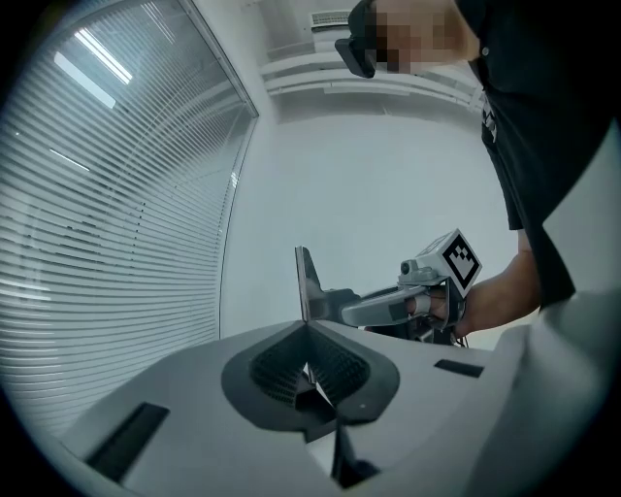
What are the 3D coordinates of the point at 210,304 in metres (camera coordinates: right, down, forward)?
(-0.493, 0.279, 0.619)

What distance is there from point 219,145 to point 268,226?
57.4cm

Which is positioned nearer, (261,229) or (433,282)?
(433,282)

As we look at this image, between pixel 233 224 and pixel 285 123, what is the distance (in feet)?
3.976

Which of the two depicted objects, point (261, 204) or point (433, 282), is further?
point (261, 204)

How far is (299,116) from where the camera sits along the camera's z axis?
3.928 ft

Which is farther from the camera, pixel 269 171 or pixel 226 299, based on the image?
pixel 269 171

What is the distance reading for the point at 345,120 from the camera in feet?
3.562

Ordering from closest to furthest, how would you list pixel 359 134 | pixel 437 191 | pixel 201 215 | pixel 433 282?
pixel 433 282
pixel 201 215
pixel 437 191
pixel 359 134

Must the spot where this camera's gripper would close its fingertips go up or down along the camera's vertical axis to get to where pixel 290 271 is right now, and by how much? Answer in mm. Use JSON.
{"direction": "down", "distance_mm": 80}

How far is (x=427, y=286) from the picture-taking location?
0.494 ft

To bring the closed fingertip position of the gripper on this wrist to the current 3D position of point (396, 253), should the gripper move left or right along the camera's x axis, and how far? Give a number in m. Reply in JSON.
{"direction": "right", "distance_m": 0.517}

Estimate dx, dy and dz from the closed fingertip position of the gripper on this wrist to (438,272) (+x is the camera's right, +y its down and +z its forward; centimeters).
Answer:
(15.3, -2.3, 3.8)

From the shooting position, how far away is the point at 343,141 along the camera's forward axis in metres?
1.034

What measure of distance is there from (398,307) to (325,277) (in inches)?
26.71

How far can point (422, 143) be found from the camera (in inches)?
35.75

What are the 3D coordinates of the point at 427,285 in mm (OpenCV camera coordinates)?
(146, 47, 151)

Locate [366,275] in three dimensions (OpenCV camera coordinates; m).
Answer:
(0.323, 0.154, 0.797)

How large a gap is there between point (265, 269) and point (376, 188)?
0.904m

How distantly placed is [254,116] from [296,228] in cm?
96.9

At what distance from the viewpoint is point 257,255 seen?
2.939 feet

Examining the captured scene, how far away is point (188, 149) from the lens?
0.460 meters

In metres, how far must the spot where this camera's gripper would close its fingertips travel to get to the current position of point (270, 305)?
0.766

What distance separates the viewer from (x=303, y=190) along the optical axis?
3.254ft

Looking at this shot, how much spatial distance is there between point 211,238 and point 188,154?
405 mm

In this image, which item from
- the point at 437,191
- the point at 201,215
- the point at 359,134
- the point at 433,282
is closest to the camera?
the point at 433,282

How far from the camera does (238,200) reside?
80.7cm
